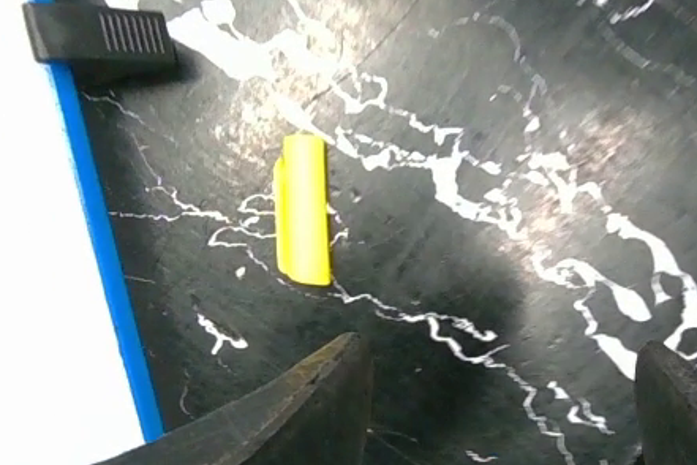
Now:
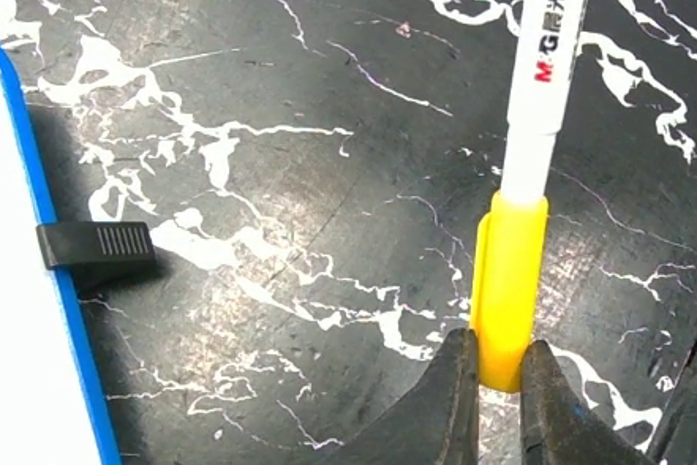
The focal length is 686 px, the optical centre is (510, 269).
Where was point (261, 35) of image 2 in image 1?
out of view
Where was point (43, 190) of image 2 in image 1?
out of view
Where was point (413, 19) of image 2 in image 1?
out of view
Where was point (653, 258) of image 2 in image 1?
out of view
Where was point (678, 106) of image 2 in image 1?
out of view
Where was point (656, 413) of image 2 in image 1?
out of view
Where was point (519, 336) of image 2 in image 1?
moved
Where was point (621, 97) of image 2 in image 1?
out of view
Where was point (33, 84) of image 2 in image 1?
out of view
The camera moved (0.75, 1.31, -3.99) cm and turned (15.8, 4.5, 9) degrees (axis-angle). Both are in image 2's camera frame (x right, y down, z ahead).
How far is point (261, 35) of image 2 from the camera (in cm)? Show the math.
Same point in image 1: out of view, so can't triangulate
Depth: about 25.1 cm
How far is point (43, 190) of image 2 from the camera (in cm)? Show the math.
Same point in image 1: out of view, so can't triangulate
Depth: about 20.0 cm
